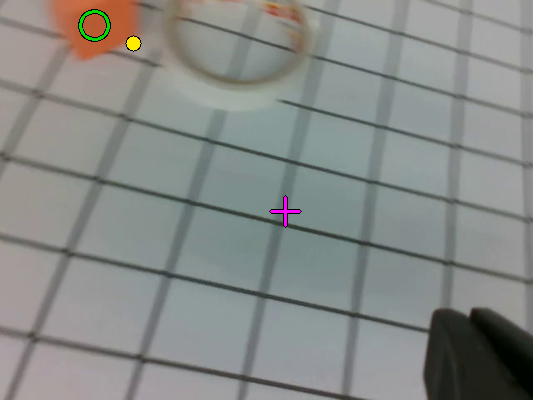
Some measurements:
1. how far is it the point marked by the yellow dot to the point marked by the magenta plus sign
13.6 centimetres
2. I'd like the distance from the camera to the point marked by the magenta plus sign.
27.5 centimetres
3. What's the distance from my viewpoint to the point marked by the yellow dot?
30.1 centimetres
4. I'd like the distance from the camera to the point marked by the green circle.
27.0 centimetres
